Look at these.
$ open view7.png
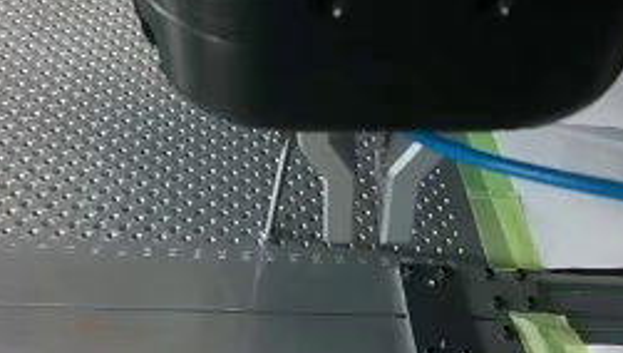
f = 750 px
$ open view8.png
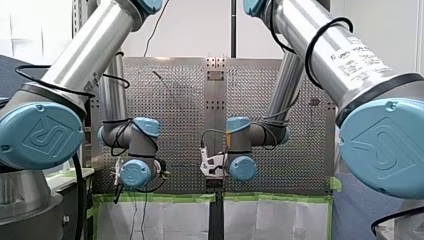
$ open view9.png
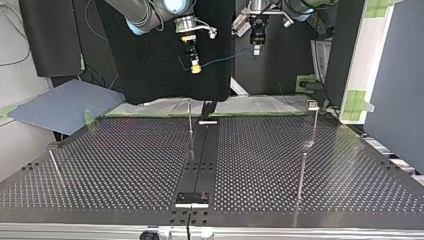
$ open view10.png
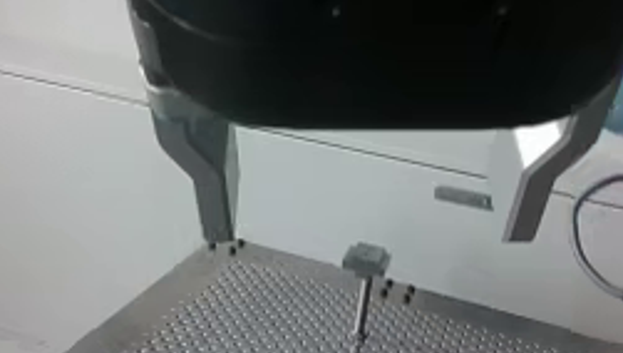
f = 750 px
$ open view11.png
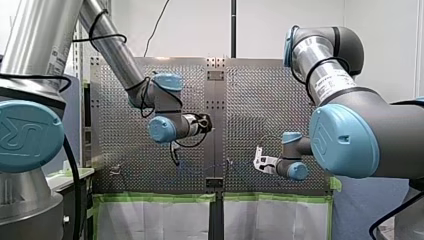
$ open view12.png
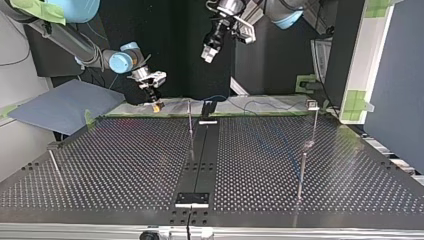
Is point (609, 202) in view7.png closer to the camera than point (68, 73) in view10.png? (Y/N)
Y
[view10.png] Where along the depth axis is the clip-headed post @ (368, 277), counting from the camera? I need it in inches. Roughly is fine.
31
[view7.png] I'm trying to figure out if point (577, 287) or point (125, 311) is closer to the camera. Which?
point (125, 311)
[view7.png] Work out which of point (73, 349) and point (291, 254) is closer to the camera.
point (73, 349)
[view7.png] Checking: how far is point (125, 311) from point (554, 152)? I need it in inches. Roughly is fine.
19
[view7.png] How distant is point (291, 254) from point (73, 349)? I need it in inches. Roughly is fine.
7
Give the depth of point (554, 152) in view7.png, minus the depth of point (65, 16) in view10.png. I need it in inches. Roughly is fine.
-43
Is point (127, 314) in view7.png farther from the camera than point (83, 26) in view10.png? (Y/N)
N
